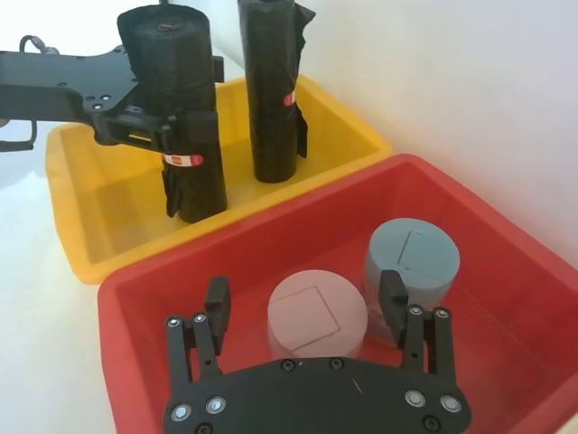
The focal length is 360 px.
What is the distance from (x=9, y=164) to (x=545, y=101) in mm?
481

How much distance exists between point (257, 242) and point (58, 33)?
0.622 meters

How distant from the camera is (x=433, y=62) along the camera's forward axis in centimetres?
26.8

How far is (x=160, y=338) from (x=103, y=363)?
6.0 cm

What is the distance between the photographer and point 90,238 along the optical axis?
0.237m

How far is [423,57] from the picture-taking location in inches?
10.78

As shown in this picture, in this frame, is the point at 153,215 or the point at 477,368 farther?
the point at 153,215

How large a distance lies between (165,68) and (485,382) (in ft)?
0.890

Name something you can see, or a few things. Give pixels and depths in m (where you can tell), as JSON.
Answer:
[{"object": "garbage bag", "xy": [191, 180], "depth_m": 0.279}, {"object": "red-and-white label band", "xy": [183, 159]}]

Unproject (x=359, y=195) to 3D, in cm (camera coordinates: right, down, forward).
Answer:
(5.1, -1.5, 26.1)

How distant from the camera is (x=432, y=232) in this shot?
0.655 ft

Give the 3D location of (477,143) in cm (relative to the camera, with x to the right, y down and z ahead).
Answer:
(13.9, -5.5, 26.3)

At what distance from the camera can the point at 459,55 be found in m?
0.248

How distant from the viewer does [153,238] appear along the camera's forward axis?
0.304 metres

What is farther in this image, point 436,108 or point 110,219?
point 110,219

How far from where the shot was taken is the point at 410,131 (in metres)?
0.314

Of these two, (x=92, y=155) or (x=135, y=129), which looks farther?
(x=92, y=155)

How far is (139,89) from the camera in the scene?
21.8cm
